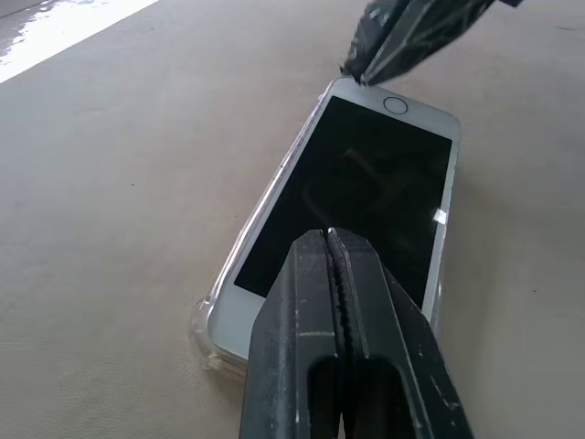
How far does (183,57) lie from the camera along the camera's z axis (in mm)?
175

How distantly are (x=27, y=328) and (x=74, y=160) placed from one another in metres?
0.061

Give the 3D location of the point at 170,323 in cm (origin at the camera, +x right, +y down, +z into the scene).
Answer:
(-3.4, 2.8, 9.9)

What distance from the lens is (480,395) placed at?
10.0 cm

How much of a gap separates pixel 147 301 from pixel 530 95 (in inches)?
8.89

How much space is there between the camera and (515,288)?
12.4 cm

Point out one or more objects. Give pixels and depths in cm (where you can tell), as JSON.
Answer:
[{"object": "clear plastic phone case", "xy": [202, 337]}, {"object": "round home button", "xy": [397, 105], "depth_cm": 15.7}]

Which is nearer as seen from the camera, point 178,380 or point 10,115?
point 178,380

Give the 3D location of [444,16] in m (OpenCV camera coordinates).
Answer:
(0.050, -0.068, 0.118)

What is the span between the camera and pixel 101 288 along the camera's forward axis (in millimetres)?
101

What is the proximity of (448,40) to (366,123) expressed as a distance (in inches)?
1.64

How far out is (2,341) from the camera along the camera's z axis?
8.9 centimetres

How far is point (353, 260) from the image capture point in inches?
2.91

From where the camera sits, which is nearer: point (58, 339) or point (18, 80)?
point (58, 339)

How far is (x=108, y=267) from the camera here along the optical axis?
0.346 feet

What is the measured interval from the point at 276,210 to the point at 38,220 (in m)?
0.074

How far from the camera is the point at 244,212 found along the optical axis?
12.5 cm

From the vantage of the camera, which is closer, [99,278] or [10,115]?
[99,278]
